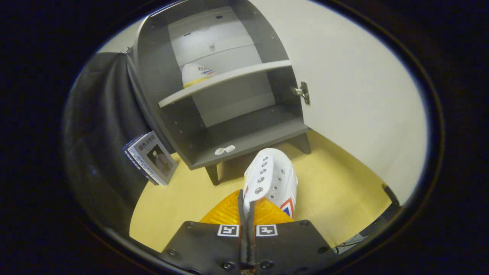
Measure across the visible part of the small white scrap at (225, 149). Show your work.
True size ≈ 5.9 cm
Endpoints: (214, 153), (235, 147)
Size in pixels = √((235 − 214)² + (153 − 147)²) = 22 px
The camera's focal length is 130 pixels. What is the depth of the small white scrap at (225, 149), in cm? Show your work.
Depth = focal length × true size / size in pixels = 130 × 5.9 / 22 = 34.9 cm
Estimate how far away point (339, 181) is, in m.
0.260
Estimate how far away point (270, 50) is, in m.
0.296
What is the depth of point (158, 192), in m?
0.412
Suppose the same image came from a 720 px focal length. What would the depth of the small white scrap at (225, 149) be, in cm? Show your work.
Depth = focal length × true size / size in pixels = 720 × 5.9 / 22 = 193.1 cm
